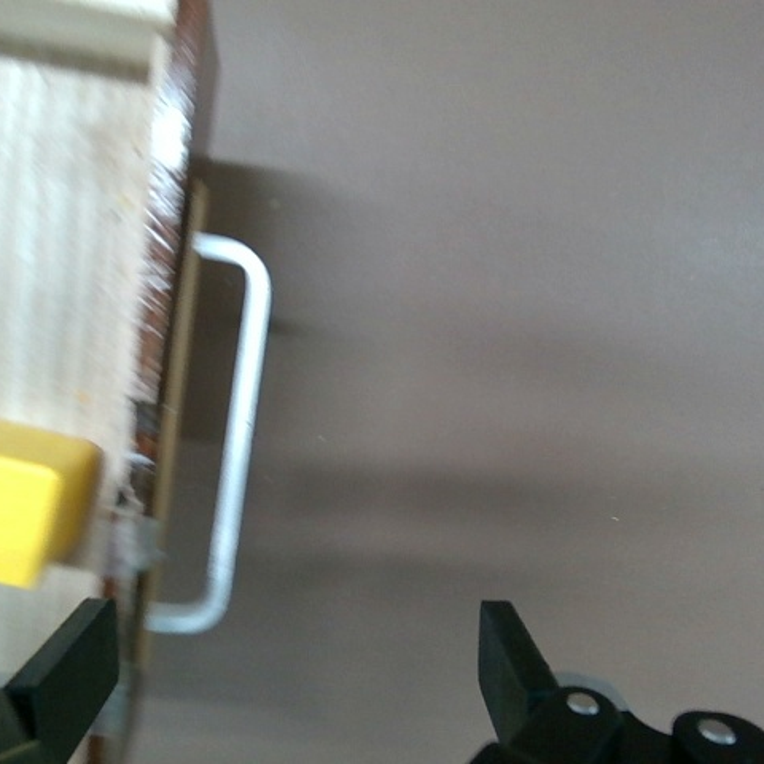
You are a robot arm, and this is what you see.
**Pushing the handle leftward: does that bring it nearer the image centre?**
no

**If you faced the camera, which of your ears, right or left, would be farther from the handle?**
left

